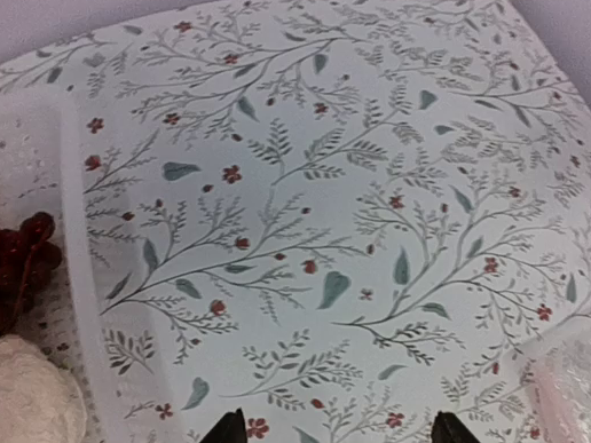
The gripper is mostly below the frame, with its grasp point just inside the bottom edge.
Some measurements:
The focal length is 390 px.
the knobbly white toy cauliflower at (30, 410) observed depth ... 164 millimeters.
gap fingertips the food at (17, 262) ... 235 millimeters.
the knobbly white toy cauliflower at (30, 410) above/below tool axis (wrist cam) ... Down by 77 millimeters.
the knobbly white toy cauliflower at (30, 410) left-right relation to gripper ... Left.
